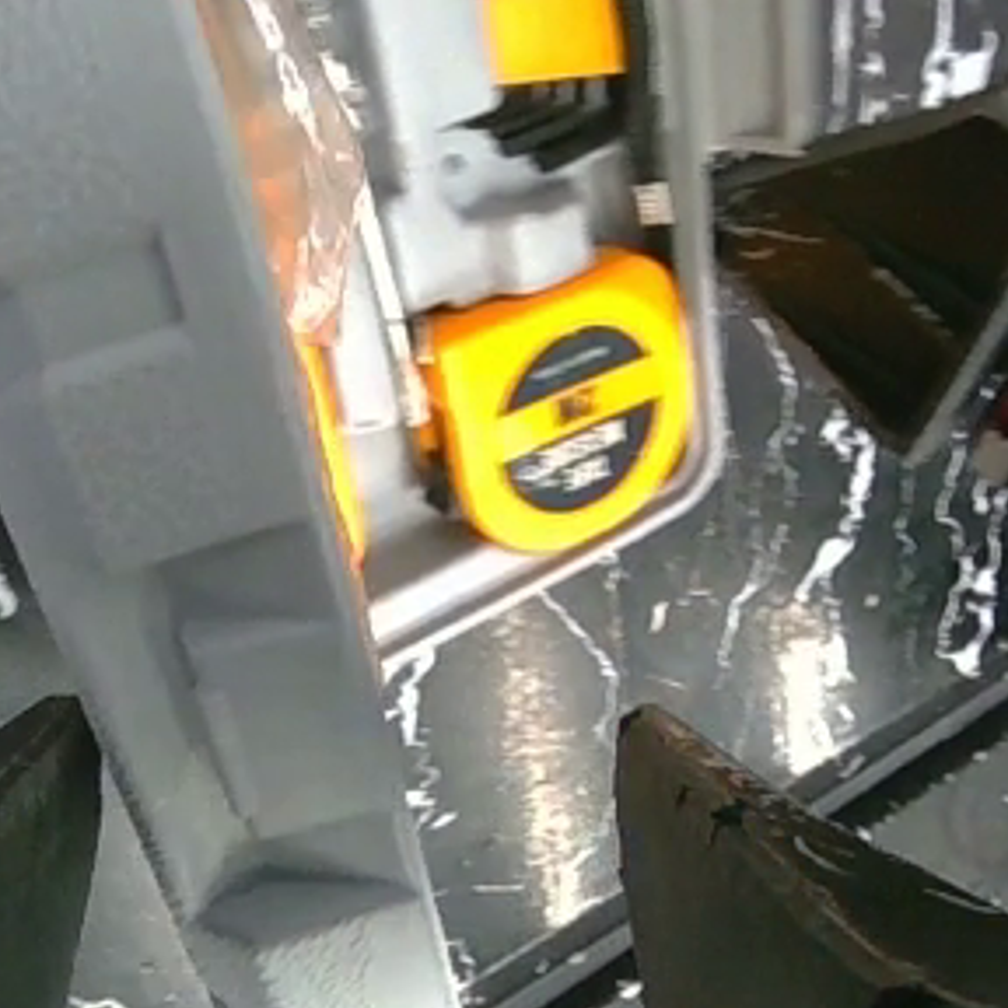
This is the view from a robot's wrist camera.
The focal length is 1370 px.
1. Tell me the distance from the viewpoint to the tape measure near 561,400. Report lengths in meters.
0.272 meters
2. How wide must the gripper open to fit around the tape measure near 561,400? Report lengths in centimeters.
5.8 centimeters
